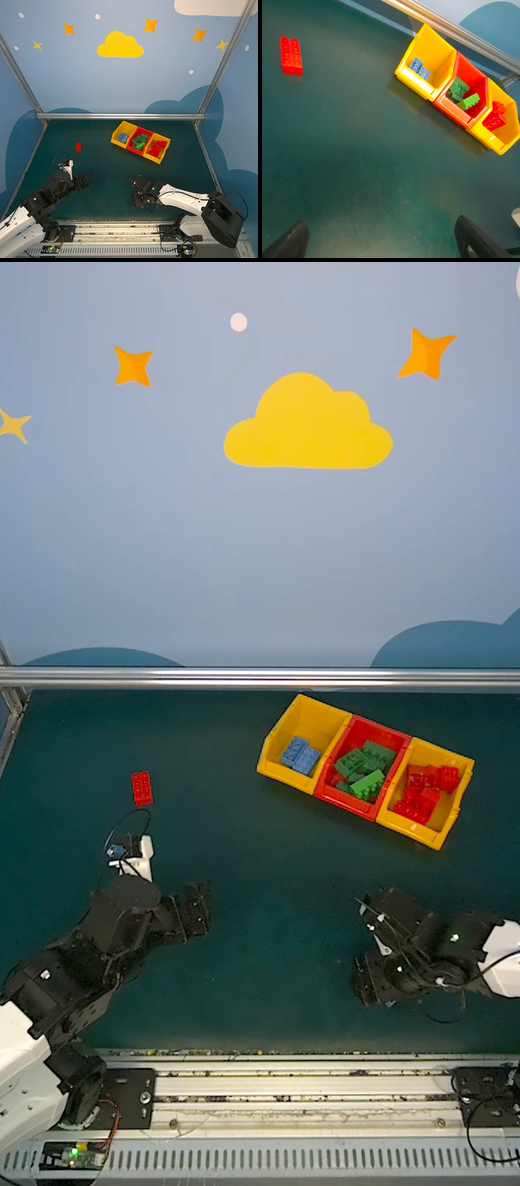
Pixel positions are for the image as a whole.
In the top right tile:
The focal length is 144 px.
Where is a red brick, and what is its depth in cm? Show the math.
Location: (291, 55)
Endpoints: (290, 39), (293, 74)
Size in pixels = sqrt((293 - 290)**2 + (74 - 39)**2) = 35 px
Real size ~ 6.5 cm
Distance = focal length * real size / size in pixels = 144 * 6.5 / 35 = 26.7 cm
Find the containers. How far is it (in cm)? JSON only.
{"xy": [428, 44], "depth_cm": 42.9}
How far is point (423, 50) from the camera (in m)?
0.44
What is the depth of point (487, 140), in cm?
38.4
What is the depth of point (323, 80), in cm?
29.2
